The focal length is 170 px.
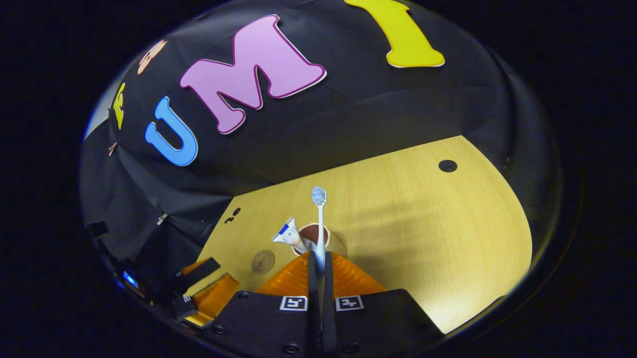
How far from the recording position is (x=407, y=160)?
1.393 feet

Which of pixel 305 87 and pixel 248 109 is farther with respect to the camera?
pixel 248 109

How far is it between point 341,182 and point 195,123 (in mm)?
539

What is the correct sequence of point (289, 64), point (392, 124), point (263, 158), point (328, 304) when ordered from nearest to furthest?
1. point (328, 304)
2. point (289, 64)
3. point (392, 124)
4. point (263, 158)

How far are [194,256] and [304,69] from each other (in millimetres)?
1275

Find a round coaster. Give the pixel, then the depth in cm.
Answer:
(262,261), 38.4 cm

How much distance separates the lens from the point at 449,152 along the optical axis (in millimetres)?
353

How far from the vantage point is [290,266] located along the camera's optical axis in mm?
103

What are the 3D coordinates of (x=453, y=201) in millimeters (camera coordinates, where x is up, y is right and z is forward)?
(-52, 289, 256)

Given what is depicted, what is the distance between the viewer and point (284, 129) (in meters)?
0.432

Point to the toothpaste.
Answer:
(289, 234)

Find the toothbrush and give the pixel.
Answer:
[319,223]

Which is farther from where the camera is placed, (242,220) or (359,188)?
(242,220)

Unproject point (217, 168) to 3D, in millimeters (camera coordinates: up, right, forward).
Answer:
(53, -413, 572)

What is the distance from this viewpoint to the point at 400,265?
0.226m

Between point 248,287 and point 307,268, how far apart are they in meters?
0.393

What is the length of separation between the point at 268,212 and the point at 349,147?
383 mm

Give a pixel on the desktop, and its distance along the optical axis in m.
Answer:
[423,223], 0.265 m

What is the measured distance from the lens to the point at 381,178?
427 mm

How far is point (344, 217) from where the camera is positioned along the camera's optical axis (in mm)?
388

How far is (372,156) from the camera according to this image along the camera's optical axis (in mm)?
508
